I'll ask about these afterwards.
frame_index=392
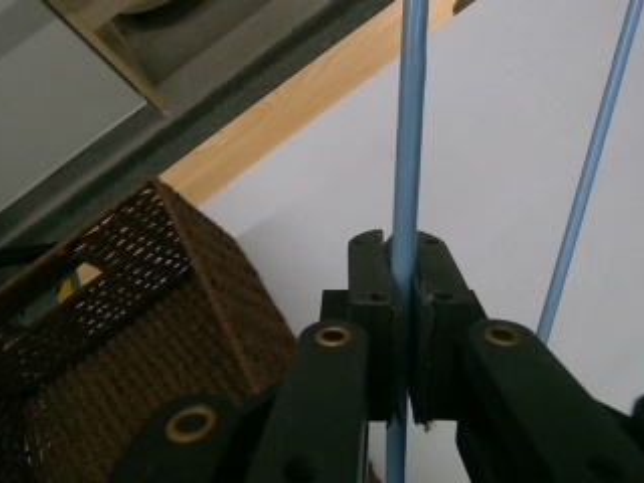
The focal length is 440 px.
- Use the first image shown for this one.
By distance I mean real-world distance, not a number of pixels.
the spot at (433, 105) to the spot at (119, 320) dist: 368 millimetres
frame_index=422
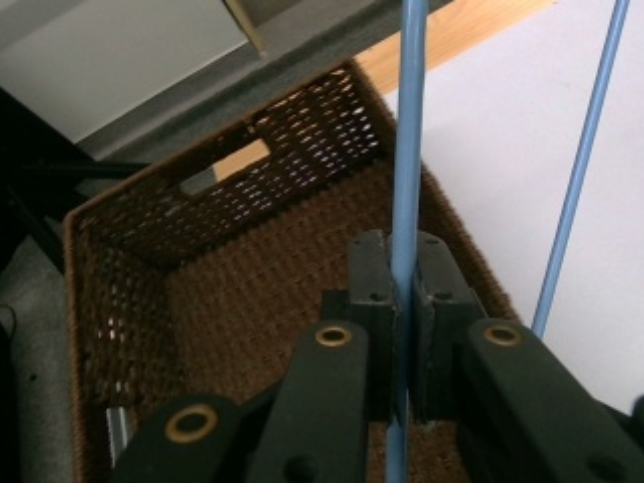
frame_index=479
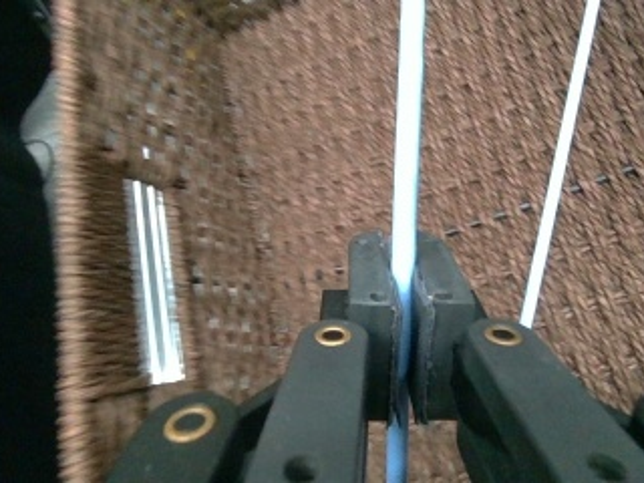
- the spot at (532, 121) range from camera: 207 millimetres
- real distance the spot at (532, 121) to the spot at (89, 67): 195 millimetres
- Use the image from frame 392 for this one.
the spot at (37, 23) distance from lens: 1124 millimetres
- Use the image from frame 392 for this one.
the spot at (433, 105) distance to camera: 420 millimetres
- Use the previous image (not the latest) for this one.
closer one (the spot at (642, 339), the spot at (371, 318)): The spot at (371, 318)
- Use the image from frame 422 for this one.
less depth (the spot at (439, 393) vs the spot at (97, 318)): The spot at (439, 393)
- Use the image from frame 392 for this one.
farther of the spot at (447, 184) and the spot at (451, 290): The spot at (447, 184)
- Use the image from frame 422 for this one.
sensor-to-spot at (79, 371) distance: 293 millimetres
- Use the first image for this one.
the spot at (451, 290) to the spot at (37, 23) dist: 1387 millimetres
